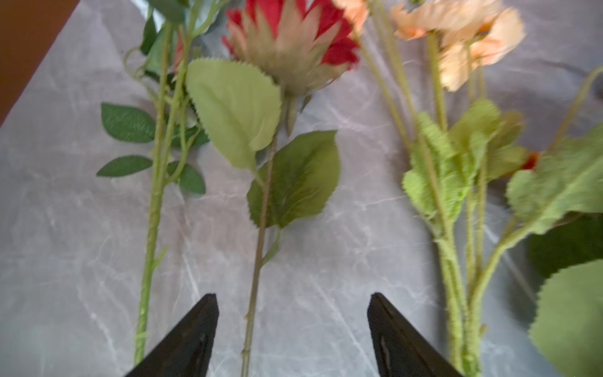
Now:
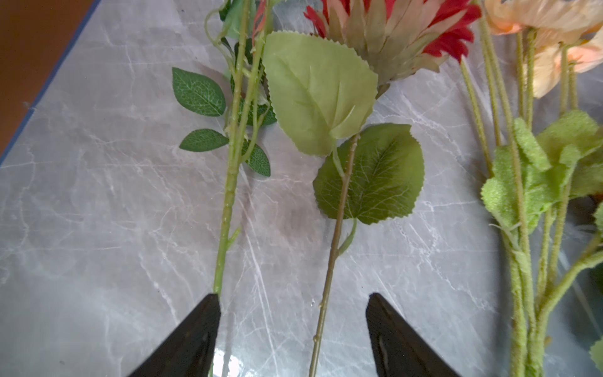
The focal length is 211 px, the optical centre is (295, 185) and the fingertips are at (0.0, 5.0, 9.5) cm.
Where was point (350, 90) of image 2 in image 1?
[261, 104]
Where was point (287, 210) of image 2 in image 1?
[223, 225]
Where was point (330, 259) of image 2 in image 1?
[255, 270]
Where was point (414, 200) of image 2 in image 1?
[325, 200]
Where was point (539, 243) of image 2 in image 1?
[464, 230]
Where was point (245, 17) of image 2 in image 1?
[165, 51]
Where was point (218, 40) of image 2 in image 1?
[139, 74]
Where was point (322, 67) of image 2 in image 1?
[237, 86]
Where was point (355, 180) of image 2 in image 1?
[278, 188]
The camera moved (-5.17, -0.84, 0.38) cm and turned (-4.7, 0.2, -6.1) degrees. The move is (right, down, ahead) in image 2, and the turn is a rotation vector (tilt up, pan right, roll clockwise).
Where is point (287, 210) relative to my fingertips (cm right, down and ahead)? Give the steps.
Match in image 1: (223, 225)
Lens distortion: small
Corrected for the turn = (223, 225) rotated by (4.7, -0.2, 6.1) degrees = (220, 200)
Parallax in x = 220 − 287 = -67 px
Pixels from centre = 220 − 295 = -75 px
Depth = (focal length × move right − pixels from centre × move ahead) ÷ parallax = (211 × (-5.17) − (-75) × 0.38) ÷ (-67) = (-1090.87 − (-28.5)) ÷ (-67) = -1062.37 ÷ (-67) = 15.9 cm
Right of the camera = (x − centre x) × depth ÷ focal length = (287 − 295) × 15.9 ÷ 211 = -0.6 cm
Down from the camera = (y − centre y) × depth ÷ focal length = (210 − 185) × 15.9 ÷ 211 = 1.9 cm
From the fingertips = (right, down, depth) − fingertips = (-0.6, 1.9, 15.9) − (0.0, 5.0, 9.5) = (-0.6, -3.1, 6.4) cm
Would the fingertips close on that exact spot? no
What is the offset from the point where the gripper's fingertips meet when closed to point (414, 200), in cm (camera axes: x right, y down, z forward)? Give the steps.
Match in image 1: (325, 200)
Lens distortion: small
Corrected for the turn = (325, 200) rotated by (4.7, -0.2, 6.1) degrees = (323, 186)
Parallax in x = 323 − 414 = -91 px
Pixels from centre = 323 − 295 = 28 px
Depth = (focal length × move right − pixels from centre × move ahead) ÷ parallax = (211 × (-5.17) − 28 × 0.38) ÷ (-91) = (-1090.87 − 10.64) ÷ (-91) = -1101.51 ÷ (-91) = 12.1 cm
Right of the camera = (x − centre x) × depth ÷ focal length = (414 − 295) × 12.1 ÷ 211 = 6.8 cm
Down from the camera = (y − centre y) × depth ÷ focal length = (200 − 185) × 12.1 ÷ 211 = 0.9 cm
From the fingertips = (right, down, depth) − fingertips = (6.8, 0.9, 12.1) − (0.0, 5.0, 9.5) = (6.8, -4.1, 2.6) cm
Would the fingertips close on that exact spot? no
